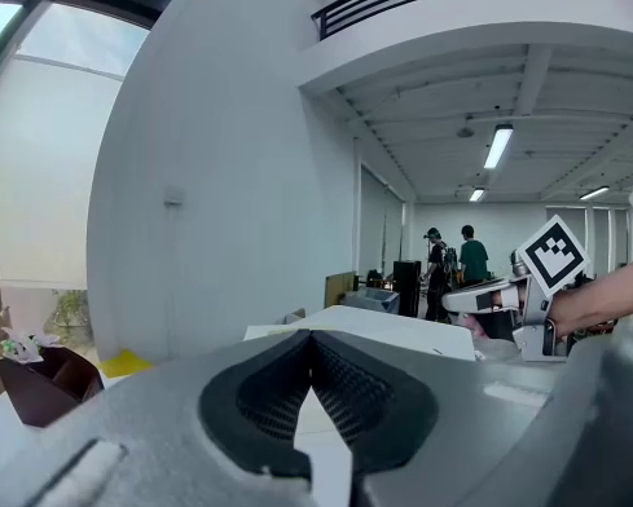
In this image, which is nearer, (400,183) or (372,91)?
(372,91)

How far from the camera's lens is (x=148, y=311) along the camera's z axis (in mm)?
720

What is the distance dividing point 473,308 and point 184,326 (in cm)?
113.7

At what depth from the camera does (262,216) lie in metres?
1.226

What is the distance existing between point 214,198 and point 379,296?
1.889 m

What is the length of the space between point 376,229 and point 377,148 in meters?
1.440

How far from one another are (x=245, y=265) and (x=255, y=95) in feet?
3.797

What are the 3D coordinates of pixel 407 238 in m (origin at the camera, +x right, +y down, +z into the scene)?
(2.327, -0.356, 4.784)

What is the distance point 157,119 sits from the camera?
0.629 m

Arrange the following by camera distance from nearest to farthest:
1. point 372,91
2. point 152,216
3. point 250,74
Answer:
1. point 152,216
2. point 250,74
3. point 372,91

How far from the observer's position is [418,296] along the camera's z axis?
336.1 cm

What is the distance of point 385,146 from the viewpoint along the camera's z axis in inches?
110.36

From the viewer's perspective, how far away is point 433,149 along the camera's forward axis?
8.713ft

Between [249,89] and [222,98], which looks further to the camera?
[249,89]

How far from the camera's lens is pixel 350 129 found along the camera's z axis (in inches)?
83.73

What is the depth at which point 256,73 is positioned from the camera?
3.306ft

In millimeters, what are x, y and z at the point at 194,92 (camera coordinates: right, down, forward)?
(-651, -859, 733)

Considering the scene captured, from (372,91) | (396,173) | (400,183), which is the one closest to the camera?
(372,91)

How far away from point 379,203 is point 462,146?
1744 millimetres

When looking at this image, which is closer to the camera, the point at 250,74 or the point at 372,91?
the point at 250,74

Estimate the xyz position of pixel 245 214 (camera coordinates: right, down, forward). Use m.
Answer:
(-0.431, -0.236, 1.119)

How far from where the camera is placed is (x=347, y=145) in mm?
2111

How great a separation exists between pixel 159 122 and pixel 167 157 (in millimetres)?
182
